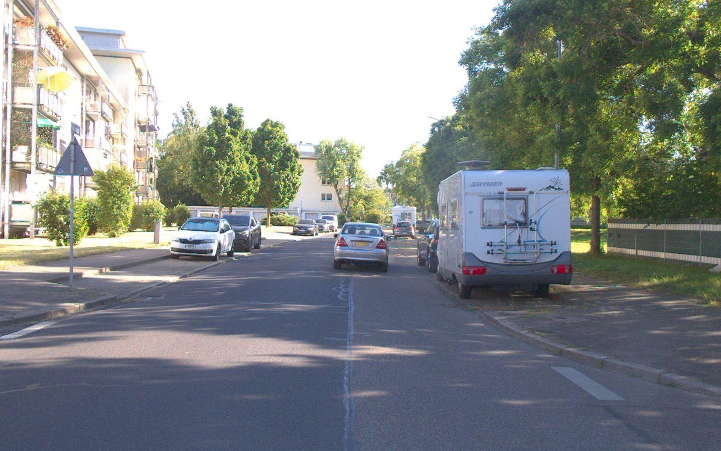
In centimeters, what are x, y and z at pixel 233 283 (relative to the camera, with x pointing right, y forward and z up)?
(-295, 1542, -130)

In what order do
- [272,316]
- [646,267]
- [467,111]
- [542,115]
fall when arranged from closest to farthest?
1. [272,316]
2. [542,115]
3. [646,267]
4. [467,111]

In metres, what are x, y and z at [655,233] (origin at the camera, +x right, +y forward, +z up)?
(11.32, 25.46, -0.27)

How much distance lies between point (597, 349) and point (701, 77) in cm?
1237

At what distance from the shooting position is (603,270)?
18.2 m

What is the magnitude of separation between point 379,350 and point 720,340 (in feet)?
14.7

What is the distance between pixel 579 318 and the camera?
1042 cm

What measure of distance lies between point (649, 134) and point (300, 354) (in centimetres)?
1382

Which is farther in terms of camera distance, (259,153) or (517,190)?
(259,153)

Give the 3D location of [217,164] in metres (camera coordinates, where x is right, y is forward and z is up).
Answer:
(-11.04, 50.87, 4.50)

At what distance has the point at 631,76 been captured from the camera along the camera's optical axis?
16.8 metres

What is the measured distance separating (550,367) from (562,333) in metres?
2.08

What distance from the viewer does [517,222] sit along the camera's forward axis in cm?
1341

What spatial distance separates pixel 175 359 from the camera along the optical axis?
7056 millimetres

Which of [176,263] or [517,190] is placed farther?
[176,263]

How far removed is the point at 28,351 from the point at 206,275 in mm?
10151

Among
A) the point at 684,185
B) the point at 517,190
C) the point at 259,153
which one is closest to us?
the point at 517,190

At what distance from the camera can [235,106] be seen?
214ft

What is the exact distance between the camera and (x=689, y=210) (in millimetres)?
23341

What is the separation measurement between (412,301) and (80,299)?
249 inches

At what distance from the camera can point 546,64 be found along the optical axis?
16.9m

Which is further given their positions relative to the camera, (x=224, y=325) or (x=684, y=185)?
(x=684, y=185)

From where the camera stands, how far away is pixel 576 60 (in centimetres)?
1444
